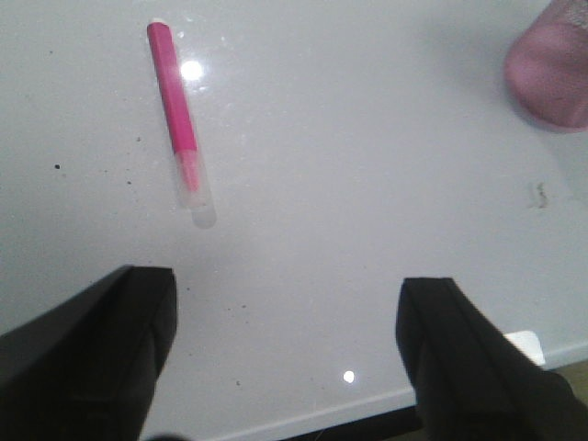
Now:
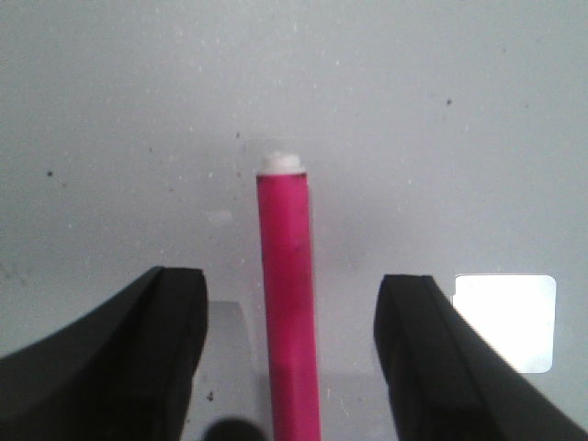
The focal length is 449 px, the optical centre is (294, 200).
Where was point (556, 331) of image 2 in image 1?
[300, 78]
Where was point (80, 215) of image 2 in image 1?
[65, 65]
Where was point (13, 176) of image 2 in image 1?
[32, 53]
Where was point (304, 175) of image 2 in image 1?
[167, 27]
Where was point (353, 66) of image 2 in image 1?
out of view
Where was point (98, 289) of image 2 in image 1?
[76, 97]
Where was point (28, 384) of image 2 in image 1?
on the gripper
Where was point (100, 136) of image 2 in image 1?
[74, 29]
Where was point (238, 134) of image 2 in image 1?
[138, 19]
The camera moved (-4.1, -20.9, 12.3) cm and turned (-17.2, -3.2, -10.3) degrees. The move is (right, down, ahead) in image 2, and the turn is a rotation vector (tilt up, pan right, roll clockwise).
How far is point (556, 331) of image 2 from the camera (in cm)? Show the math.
In image 1: (300, 78)
Lens distortion: small
With the camera's turn undone = (300, 78) rotated by (17.2, 3.2, 10.3) degrees = (366, -79)
Shift in y = -79 - 331 = -410 px
Pixels from centre = -79 - 200 = -279 px
Depth = (focal length · move down - pixels from centre · move ahead) / shift = (449 · (-20.9) - (-279) · 12.3) / (-410) = (-9384.1 - (-3431.7)) / (-410) = -5952.4 / (-410) = 14.5 cm
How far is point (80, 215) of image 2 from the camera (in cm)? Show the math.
In image 1: (65, 65)
Lens distortion: small
With the camera's turn undone = (65, 65) rotated by (17.2, 3.2, 10.3) degrees = (105, -140)
Shift in y = -140 - 215 = -355 px
Pixels from centre = -140 - 200 = -340 px
Depth = (focal length · move down - pixels from centre · move ahead) / shift = (449 · (-20.9) - (-340) · 12.3) / (-355) = (-9384.1 - (-4182)) / (-355) = -5202.1 / (-355) = 14.7 cm
